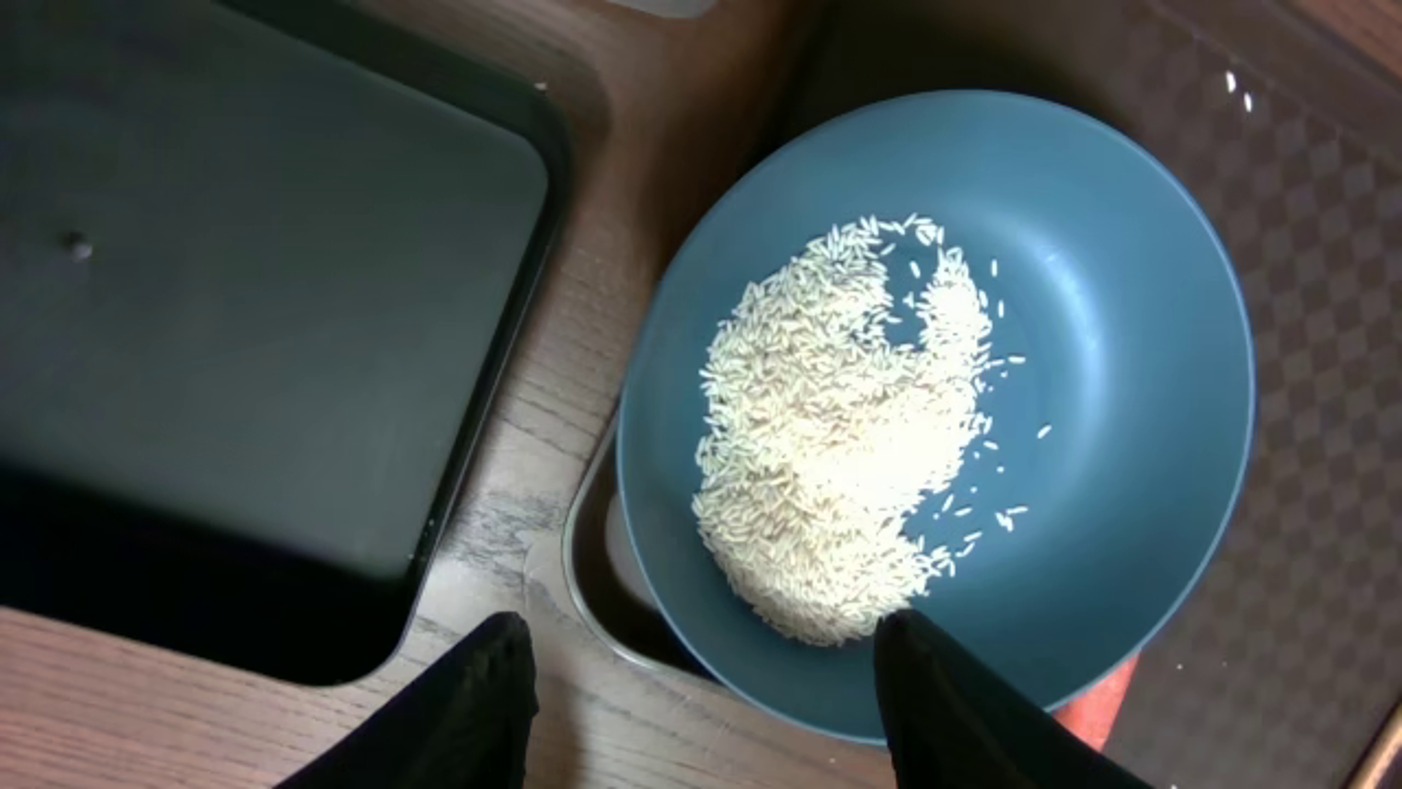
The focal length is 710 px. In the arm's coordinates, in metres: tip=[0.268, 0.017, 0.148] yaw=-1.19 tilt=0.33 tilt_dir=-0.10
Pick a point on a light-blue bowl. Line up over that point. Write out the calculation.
Light-blue bowl: pixel (1048, 196)
Going straight down, the gripper lands at: (641, 444)
Gap right in the image ≈ 0.133 m
Gap up in the image ≈ 0.076 m
Image right, in the arm's axes = (cos(yaw), sin(yaw)) = (cos(-1.19), sin(-1.19)) = (0.372, -0.928)
Image up, in the arm's axes = (-sin(yaw), cos(yaw)) = (0.928, 0.372)
Move = gap right × image right + gap up × image up = 0.133 × (0.372, -0.928) + 0.076 × (0.928, 0.372) = (0.120, -0.095) m
New position = tip + move = (0.268, 0.017) + (0.120, -0.095) = (0.388, -0.078) m
Distance to move = √(0.120² + (-0.095)²) = 0.153 m
Lined up to begin with (within 0.02 m)? 0.153 ≥ 0.02, so no
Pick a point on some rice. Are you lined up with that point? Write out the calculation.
Rice: pixel (844, 424)
Going straight down, the gripper lands at: (641, 444)
Gap right in the image ≈ 0.073 m
Gap up in the image ≈ -0.001 m
Image right, in the arm's axes = (cos(yaw), sin(yaw)) = (cos(-1.19), sin(-1.19)) = (0.372, -0.928)
Image up, in the arm's axes = (-sin(yaw), cos(yaw)) = (0.928, 0.372)
Move = gap right × image right + gap up × image up = 0.073 × (0.372, -0.928) + (-0.001) × (0.928, 0.372) = (0.026, -0.068) m
New position = tip + move = (0.268, 0.017) + (0.026, -0.068) = (0.294, -0.051) m
Distance to move = √(0.026² + (-0.068)²) = 0.073 m
Lined up (within 0.02 m)? 0.073 ≥ 0.02, so no
